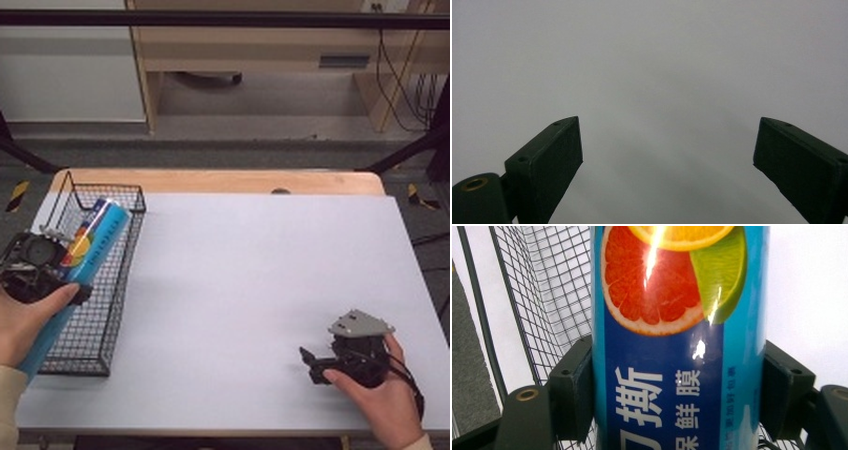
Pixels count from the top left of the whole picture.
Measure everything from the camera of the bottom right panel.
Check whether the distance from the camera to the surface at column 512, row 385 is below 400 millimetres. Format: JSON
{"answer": true}
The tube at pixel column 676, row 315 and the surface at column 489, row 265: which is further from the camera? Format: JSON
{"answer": "surface at column 489, row 265"}
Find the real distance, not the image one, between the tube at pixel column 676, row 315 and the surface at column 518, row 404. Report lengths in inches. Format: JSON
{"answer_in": 1.9}
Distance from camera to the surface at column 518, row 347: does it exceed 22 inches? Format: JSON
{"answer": false}
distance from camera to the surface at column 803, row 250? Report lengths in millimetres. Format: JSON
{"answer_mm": 242}
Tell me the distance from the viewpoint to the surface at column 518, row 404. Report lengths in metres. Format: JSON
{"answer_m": 0.061}
